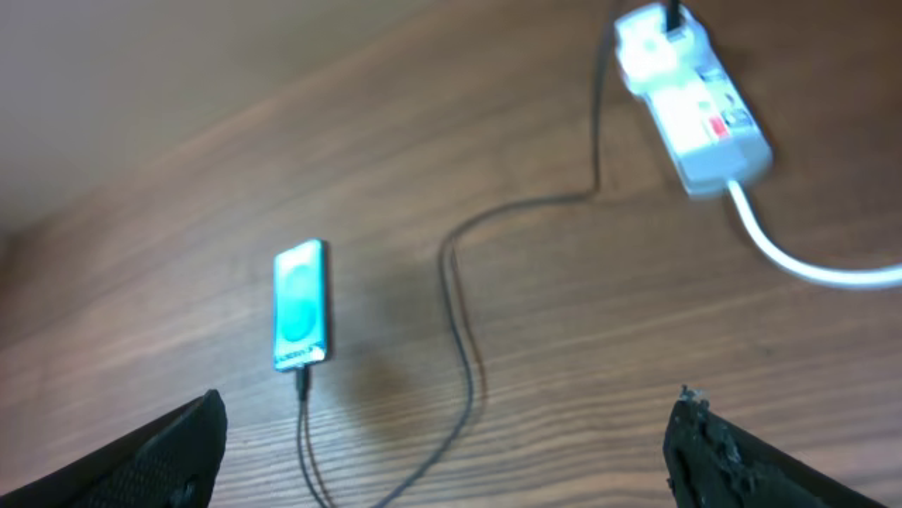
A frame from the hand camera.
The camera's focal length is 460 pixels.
jaw alignment to the white plug near (674, 75) (inches; use signs: + is right and up)	[7.7, 1.9]
gripper advance to level with the white plug near (674, 75) (inches)	14.0
the phone left/right of gripper	left
camera depth of the phone (inches)	20.0
